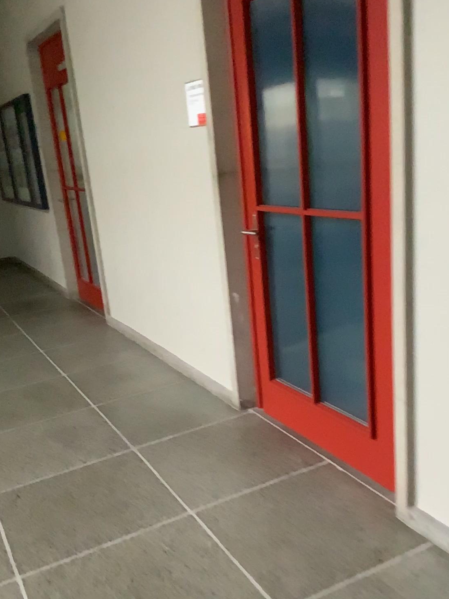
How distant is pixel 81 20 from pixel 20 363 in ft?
8.12

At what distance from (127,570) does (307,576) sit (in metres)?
0.63

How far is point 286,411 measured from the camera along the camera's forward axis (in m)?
3.19

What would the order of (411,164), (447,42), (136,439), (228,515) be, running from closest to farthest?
1. (447,42)
2. (411,164)
3. (228,515)
4. (136,439)

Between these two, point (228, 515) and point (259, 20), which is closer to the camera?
point (228, 515)

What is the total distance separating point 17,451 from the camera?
325 cm

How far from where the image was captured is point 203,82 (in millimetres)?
3171

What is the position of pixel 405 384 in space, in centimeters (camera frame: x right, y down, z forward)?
(64, 30, 229)

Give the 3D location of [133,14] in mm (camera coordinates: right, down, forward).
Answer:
(-525, -1643, 3802)

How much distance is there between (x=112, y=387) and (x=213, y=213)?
1.33 m

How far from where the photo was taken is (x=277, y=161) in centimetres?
388

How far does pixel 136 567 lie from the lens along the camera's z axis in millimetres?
2264

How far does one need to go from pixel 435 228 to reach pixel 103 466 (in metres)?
1.87

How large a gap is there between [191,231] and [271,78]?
113cm

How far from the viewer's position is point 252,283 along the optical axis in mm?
3287

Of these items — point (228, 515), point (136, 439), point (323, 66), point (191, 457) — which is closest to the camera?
point (228, 515)

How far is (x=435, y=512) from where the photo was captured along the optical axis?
2261 mm

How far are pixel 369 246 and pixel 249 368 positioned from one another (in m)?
1.20

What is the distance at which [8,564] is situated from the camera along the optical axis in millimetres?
2348

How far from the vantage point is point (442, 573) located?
210 cm

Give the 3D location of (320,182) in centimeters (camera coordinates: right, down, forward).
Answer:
(61, -74, 416)

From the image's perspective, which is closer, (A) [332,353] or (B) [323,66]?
(A) [332,353]

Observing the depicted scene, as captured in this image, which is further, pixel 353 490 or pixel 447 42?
pixel 353 490
